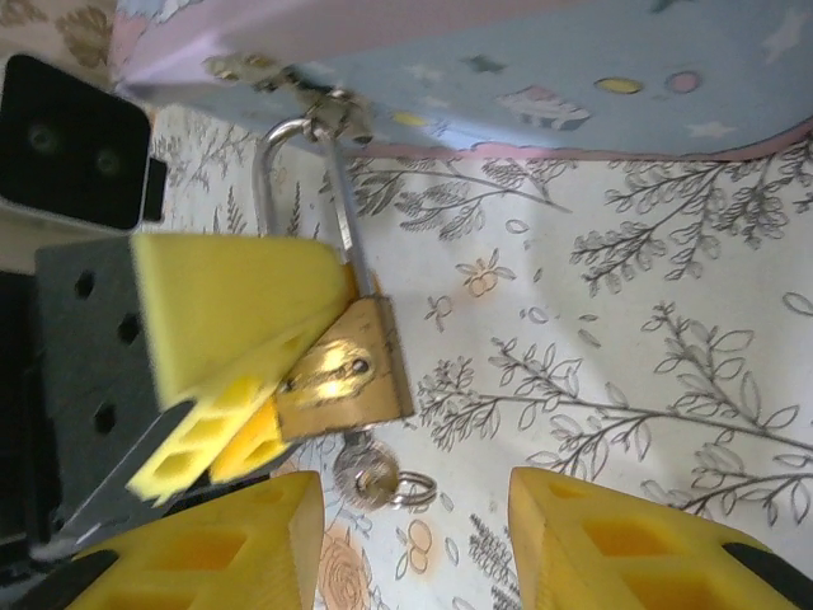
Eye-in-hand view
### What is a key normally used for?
A key is normally used to open or close a lock.

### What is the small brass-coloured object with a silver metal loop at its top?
It is a padlock.

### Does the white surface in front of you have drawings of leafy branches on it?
Yes, it does.

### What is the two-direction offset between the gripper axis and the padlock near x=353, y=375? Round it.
left 1 cm; up 2 cm

